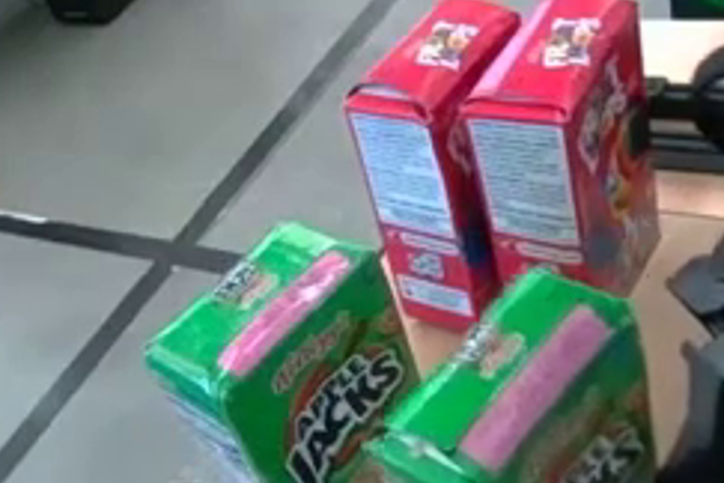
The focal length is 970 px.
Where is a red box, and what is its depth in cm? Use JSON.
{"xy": [400, 108], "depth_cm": 35.6}
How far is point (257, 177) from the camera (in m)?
2.47
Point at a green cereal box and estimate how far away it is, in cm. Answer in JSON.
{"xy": [281, 362], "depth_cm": 30.0}
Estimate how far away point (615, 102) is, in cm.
35.4
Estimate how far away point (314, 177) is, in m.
2.40
